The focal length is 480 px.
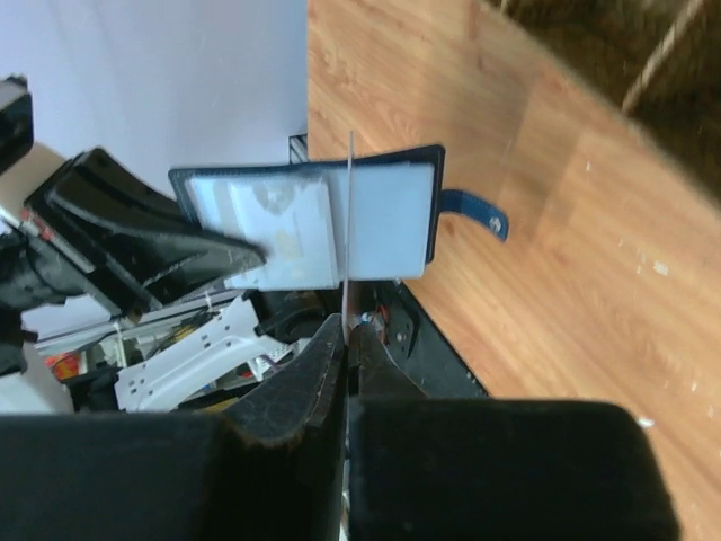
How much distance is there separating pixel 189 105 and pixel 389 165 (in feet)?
1.634

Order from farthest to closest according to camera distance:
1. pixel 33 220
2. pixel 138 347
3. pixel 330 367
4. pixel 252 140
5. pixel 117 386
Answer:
pixel 138 347 → pixel 252 140 → pixel 117 386 → pixel 33 220 → pixel 330 367

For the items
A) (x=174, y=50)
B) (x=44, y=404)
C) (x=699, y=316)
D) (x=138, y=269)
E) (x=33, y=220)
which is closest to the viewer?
(x=699, y=316)

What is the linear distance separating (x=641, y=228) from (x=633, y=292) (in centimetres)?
3.9

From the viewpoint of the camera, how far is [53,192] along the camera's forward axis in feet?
0.885

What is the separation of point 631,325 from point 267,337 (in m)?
0.358

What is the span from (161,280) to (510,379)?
0.283 m

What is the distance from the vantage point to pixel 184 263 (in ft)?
1.011

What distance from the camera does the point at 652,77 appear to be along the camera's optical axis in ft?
0.566

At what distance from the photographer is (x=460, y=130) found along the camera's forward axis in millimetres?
380

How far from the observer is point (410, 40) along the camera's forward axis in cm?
40.9

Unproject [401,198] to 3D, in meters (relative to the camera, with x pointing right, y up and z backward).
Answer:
(0.024, 0.042, -0.281)

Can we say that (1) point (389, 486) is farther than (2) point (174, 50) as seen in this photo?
No

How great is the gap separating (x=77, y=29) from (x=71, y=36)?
0.010 meters

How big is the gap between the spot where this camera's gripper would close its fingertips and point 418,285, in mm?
370

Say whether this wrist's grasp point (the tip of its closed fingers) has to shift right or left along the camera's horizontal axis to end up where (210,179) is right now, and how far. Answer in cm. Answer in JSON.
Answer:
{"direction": "left", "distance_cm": 8.1}

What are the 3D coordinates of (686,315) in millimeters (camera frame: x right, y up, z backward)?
(171, -23, -247)

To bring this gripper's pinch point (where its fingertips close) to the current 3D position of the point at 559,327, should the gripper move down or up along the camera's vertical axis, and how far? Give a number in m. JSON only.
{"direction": "down", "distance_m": 0.023}

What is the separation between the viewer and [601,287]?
0.962 ft

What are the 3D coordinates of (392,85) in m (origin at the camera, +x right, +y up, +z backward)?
(0.031, 0.176, -0.456)

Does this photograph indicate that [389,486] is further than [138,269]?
No

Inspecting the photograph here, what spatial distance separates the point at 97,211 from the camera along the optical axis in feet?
0.915

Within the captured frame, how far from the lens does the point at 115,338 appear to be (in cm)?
83.3

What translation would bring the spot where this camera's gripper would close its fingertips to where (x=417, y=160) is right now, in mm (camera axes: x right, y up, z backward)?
(35, 78, -119)

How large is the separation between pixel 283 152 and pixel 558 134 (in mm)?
553

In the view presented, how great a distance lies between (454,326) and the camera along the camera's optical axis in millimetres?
466

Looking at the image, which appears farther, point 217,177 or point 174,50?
point 174,50
